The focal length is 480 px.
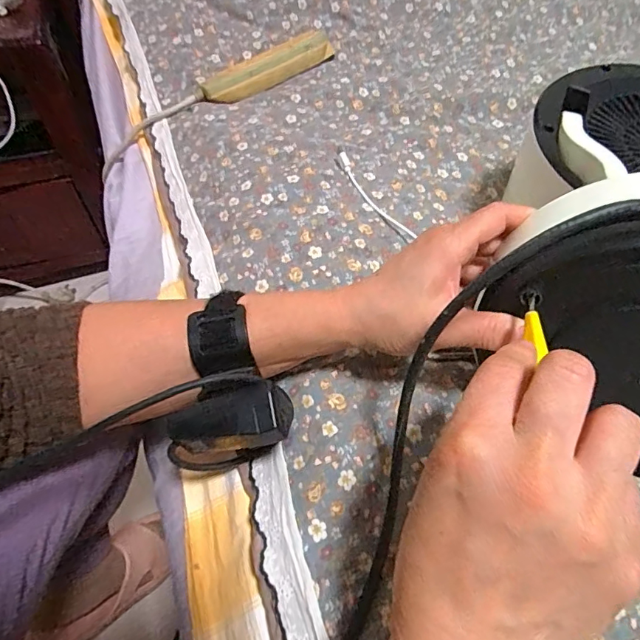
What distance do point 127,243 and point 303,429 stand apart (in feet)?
1.127

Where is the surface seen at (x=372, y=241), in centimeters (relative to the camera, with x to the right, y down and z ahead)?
(4.7, -6.7, 40.0)

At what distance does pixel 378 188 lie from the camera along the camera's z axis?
0.445 metres

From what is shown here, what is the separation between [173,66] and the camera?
24.79 inches

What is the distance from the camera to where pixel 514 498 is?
150mm

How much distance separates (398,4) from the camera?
0.680 meters

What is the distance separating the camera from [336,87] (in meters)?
0.576

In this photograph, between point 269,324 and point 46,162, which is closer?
point 269,324

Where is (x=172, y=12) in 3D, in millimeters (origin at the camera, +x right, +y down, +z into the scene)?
(-196, -422, 669)

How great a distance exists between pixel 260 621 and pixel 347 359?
0.172 meters

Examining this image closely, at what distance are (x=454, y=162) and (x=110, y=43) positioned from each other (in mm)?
598

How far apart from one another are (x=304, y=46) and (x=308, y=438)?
48.8 centimetres

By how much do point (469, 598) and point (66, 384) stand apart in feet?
0.818

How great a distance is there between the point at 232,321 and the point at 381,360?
0.110 meters

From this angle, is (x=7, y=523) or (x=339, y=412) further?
(x=7, y=523)

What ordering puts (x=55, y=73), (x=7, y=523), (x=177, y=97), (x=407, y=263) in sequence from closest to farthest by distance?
1. (x=407, y=263)
2. (x=7, y=523)
3. (x=177, y=97)
4. (x=55, y=73)

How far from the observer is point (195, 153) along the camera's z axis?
0.526m

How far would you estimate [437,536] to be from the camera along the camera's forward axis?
16.4 centimetres

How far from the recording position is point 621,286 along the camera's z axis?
0.220 metres

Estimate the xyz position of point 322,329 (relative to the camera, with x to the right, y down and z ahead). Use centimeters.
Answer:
(0.4, 0.6, 29.3)

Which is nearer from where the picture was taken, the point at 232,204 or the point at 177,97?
the point at 232,204

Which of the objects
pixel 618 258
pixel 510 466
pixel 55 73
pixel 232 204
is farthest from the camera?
pixel 55 73

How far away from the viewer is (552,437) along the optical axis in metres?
0.154
